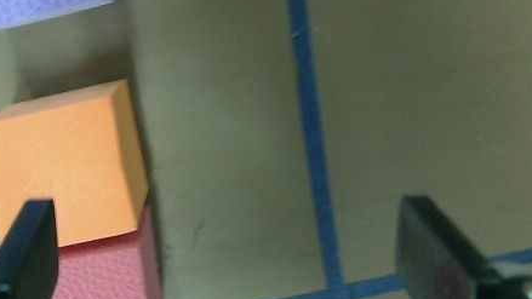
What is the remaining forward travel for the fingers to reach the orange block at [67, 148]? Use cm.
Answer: about 7.8 centimeters
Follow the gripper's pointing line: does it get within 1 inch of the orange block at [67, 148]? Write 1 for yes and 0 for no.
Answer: 0
